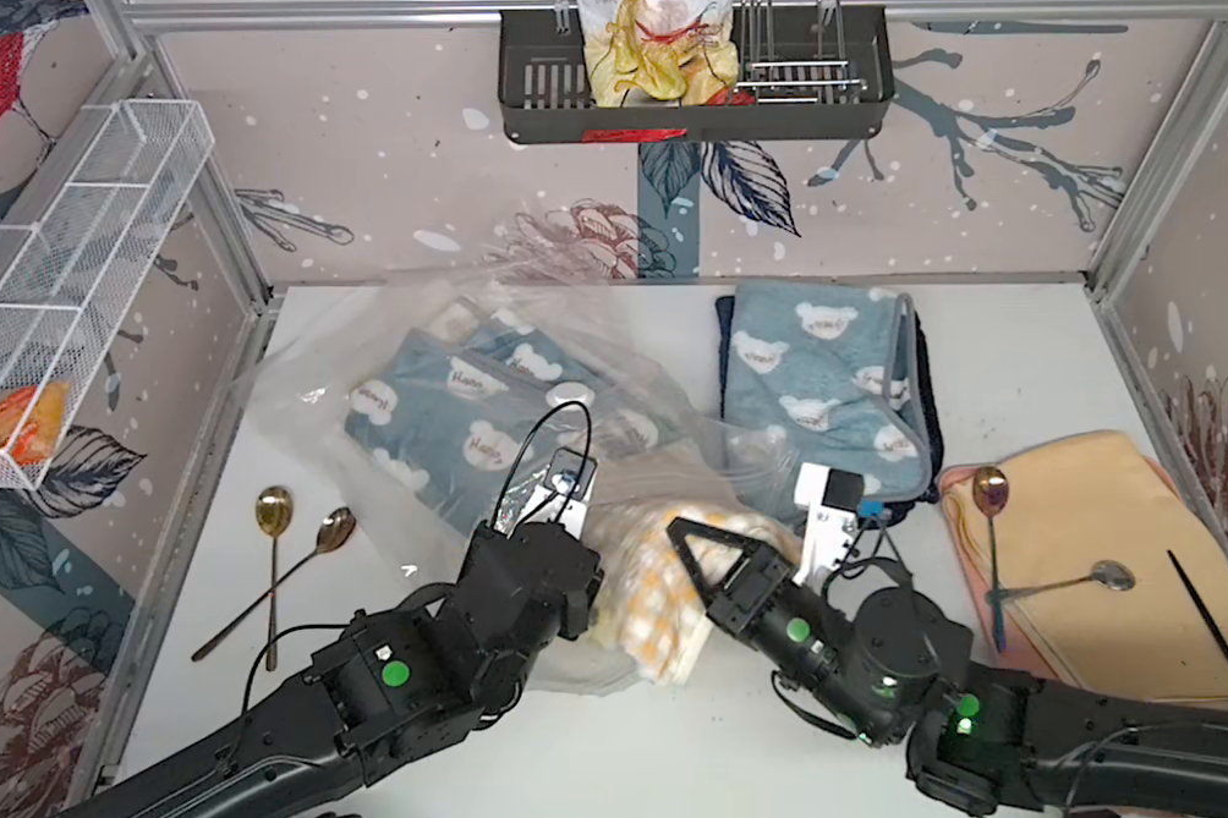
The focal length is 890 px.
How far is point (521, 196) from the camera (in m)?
1.193
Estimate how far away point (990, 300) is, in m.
1.208
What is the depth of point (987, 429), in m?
1.079
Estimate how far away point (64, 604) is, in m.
0.883
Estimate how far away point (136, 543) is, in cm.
101.0
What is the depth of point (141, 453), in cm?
101.7
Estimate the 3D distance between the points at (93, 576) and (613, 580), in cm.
59.5
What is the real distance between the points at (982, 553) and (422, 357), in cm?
67.3
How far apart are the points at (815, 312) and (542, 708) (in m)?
0.574
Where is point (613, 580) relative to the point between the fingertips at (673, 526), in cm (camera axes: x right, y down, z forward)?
-4.6, 4.2, 0.1
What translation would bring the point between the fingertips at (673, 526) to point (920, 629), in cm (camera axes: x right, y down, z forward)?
14.1, 3.2, -15.3
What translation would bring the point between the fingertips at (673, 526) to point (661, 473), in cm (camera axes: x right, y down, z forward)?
-0.2, -0.6, 26.1
